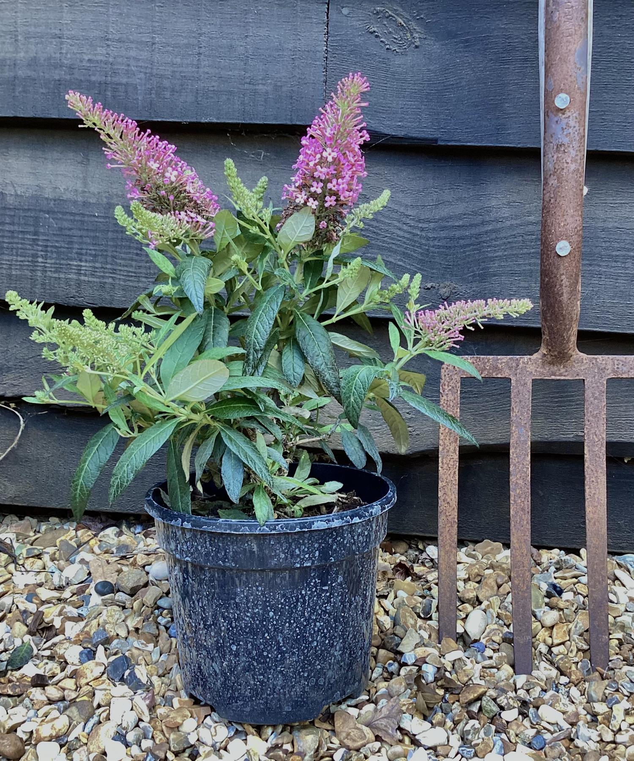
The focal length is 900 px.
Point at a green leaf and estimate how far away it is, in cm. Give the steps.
Position in the image: (91, 467)
Edges: (72, 516), (110, 423)
Size in pixels = sqrt((110 - 72)^2 + (516 - 423)^2) = 100 px
Actual size ≈ 7.9 cm
Distance from the camera = focal length * actual size / size in pixels = 900 * 7.9 / 100 = 71.1 cm
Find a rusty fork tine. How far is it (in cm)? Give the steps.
Position in the image: (520, 522)
Edges: (520, 373), (522, 673)
Size in pixels = sqrt((522 - 520)^2 + (673 - 373)^2) = 300 px
Actual size ≈ 28.5 cm
Distance from the camera = focal length * actual size / size in pixels = 900 * 28.5 / 300 = 85.5 cm
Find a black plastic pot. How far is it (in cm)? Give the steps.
Position in the image: (275, 603)
Edges: (205, 701), (371, 472)
Size in pixels = sqrt((371 - 205)^2 + (701 - 472)^2) = 283 px
Actual size ≈ 22.5 cm
Distance from the camera = focal length * actual size / size in pixels = 900 * 22.5 / 283 = 71.6 cm
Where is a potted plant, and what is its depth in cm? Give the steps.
Position in the image: (257, 407)
Edges: (230, 160), (280, 722)
Size in pixels = sqrt((280 - 230)^2 + (722 - 160)^2) = 564 px
Actual size ≈ 44.9 cm
Distance from the camera = focal length * actual size / size in pixels = 900 * 44.9 / 564 = 71.6 cm
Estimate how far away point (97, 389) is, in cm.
72.9
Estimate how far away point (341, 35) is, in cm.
93.7
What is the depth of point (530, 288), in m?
0.960
